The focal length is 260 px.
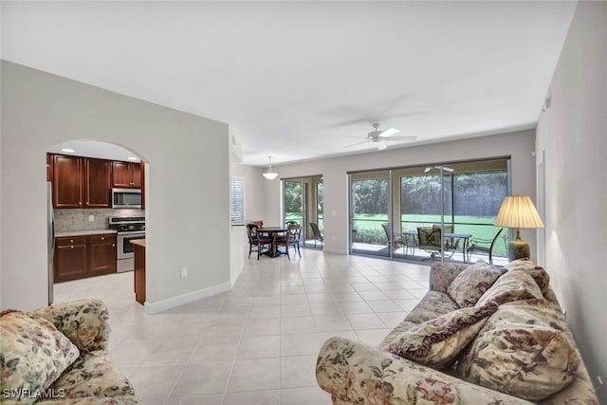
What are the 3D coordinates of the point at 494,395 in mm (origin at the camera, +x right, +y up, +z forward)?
(649, -657, 882)

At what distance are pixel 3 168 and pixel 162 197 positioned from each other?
1.39 metres

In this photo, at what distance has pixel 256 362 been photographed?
226 cm

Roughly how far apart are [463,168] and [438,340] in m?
5.30

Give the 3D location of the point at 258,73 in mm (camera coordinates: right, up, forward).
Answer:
(-444, 1272, 2562)

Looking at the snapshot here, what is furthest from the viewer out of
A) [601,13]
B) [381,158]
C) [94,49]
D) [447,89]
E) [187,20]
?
[381,158]

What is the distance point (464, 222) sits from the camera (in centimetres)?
560

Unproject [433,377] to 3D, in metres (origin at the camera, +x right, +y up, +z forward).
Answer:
(0.50, -0.67, 1.00)

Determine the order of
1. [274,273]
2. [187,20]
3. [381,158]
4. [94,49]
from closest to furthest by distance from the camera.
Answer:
1. [187,20]
2. [94,49]
3. [274,273]
4. [381,158]

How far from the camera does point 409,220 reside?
6.32 meters

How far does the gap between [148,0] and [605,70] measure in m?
2.53

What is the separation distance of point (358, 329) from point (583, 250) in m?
1.98

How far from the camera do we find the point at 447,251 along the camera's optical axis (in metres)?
5.82

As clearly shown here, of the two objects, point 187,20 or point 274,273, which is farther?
point 274,273

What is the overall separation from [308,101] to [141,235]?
178 inches

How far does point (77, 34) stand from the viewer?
6.50 feet

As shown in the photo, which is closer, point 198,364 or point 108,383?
point 108,383

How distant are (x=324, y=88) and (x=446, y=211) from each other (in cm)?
435

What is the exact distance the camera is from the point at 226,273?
4.12m

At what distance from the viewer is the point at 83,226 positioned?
17.4 feet

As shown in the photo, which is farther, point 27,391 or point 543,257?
point 543,257

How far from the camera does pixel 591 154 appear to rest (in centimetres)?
144

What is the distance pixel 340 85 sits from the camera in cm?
284
